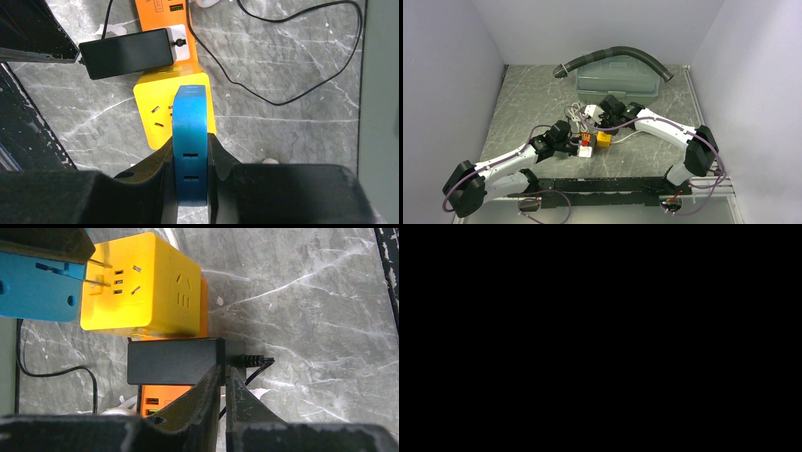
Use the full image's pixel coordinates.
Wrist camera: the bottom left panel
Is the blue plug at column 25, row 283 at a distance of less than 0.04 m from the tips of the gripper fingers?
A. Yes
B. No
B
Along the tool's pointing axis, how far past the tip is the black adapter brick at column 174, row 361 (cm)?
1.5 cm
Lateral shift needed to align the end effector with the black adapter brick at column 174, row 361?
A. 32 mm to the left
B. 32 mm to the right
A
